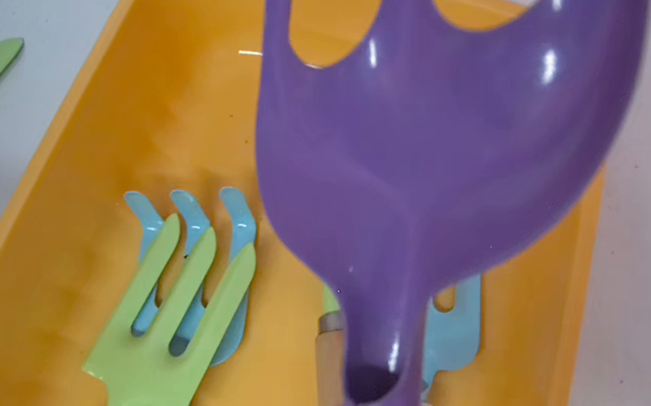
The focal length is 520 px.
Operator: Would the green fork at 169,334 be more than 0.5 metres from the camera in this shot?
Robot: No.
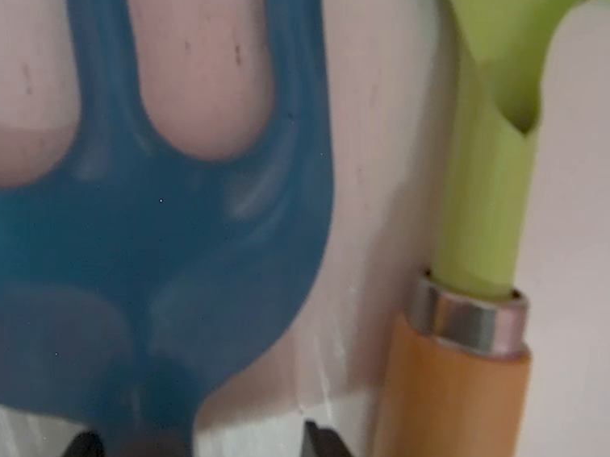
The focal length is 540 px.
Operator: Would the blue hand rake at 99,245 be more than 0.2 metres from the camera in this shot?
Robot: No.
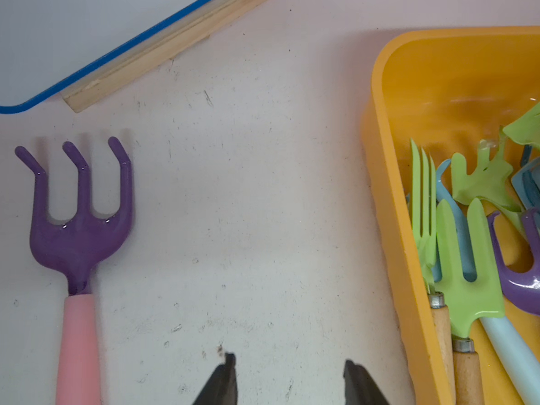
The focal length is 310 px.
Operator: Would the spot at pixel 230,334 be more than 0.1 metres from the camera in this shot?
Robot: Yes.
